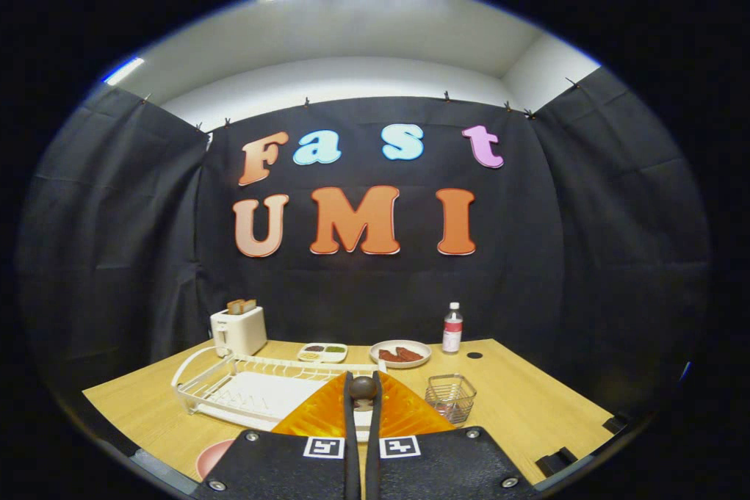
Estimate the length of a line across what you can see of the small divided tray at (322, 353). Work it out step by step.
Real span ≈ 15.8 cm
Edges: (298, 353), (347, 353)
Span in pixels = 347 − 298 = 49 px
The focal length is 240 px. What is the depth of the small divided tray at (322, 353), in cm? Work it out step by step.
Distance from the camera = focal length × real span / span in pixels = 240 × 15.8 / 49 = 77.4 cm
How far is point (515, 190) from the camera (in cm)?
83.9
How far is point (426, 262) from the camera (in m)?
0.896
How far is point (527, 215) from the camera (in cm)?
82.6
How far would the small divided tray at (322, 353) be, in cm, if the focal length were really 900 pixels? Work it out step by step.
Distance from the camera = focal length × real span / span in pixels = 900 × 15.8 / 49 = 290.2 cm
